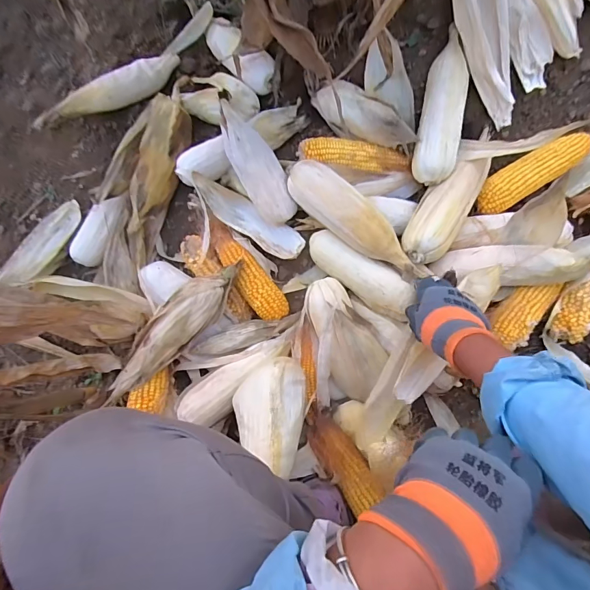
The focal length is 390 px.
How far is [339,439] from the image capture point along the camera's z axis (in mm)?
567

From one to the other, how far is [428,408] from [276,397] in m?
0.244

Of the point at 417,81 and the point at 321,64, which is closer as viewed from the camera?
the point at 321,64

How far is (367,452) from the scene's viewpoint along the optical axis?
1.703ft

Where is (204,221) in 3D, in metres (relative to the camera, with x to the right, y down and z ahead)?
(-0.145, -0.119, 0.635)

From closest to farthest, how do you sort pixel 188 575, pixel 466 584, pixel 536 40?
pixel 466 584
pixel 188 575
pixel 536 40

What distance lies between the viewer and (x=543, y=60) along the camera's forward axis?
21.77 inches

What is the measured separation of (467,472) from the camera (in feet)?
0.905

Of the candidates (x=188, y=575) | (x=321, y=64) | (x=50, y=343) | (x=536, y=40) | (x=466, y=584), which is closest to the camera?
(x=466, y=584)

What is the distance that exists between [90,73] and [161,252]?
345 millimetres

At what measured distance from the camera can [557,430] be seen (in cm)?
29.5

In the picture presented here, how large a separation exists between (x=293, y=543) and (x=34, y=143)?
794 mm

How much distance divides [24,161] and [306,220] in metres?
0.546

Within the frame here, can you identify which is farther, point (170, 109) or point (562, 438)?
point (170, 109)

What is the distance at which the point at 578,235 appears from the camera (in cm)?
57.9

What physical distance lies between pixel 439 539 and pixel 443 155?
47.9 cm

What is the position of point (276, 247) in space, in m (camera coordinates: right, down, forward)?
(-0.030, -0.076, 0.632)

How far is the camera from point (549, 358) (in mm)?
342

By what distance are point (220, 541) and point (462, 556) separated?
167 mm

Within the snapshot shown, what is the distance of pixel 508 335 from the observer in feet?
1.808

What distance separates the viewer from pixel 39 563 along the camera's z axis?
23.8cm

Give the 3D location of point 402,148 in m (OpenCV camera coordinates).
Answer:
(0.159, -0.216, 0.582)
